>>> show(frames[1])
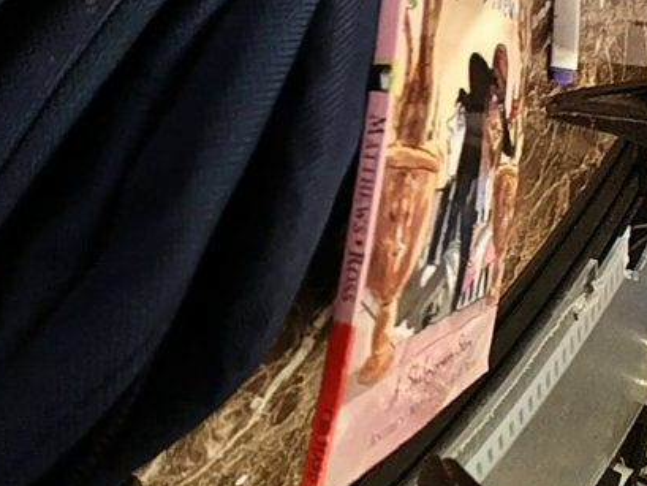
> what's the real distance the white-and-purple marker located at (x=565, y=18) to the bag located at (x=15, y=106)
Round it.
25 cm.
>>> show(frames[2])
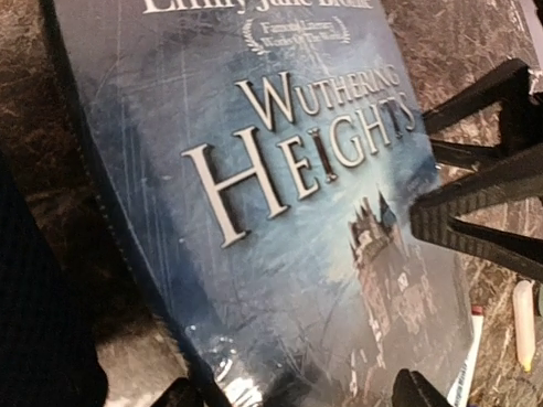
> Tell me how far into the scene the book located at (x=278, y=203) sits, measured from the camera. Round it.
10 cm.
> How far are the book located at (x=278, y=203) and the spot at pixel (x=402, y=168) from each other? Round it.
7 cm.
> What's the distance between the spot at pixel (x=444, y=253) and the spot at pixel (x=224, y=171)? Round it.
12 cm.
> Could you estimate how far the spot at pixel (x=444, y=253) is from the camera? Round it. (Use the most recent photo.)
16 cm.
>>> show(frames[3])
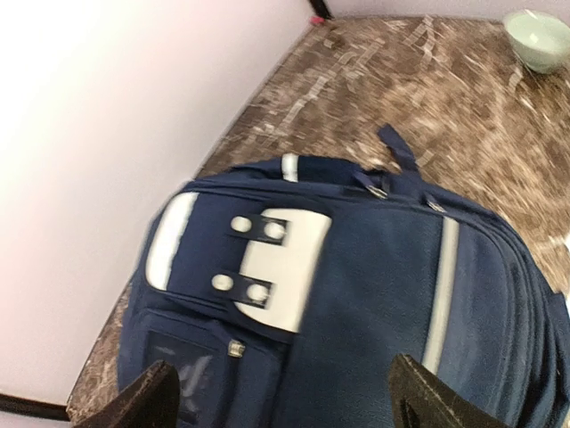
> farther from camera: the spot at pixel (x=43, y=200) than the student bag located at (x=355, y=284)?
Yep.
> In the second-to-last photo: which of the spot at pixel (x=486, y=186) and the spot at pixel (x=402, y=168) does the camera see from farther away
The spot at pixel (x=402, y=168).
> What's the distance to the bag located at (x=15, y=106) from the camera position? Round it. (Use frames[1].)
6 cm.
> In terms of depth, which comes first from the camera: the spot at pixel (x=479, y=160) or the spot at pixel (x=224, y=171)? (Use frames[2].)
The spot at pixel (x=224, y=171).
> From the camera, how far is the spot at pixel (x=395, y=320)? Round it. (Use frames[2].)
13 cm.
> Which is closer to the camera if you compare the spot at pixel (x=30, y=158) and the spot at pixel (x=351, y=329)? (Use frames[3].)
The spot at pixel (x=351, y=329).
